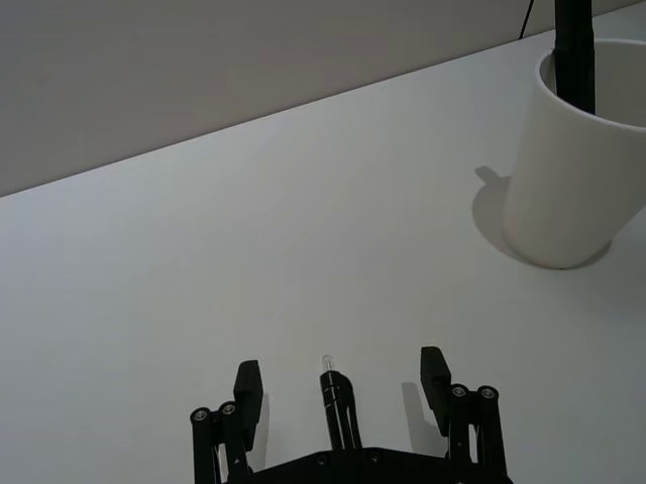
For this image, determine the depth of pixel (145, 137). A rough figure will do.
That's 33 cm.
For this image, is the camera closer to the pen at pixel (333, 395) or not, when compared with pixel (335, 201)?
Yes.
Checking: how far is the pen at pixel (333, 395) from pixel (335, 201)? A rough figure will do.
About 14 cm.
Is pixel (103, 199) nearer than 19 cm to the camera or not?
No.
